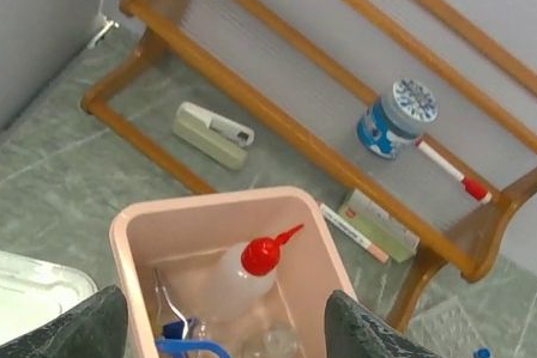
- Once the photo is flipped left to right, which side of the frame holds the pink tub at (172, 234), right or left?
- Right
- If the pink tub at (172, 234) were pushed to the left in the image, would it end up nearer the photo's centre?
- No
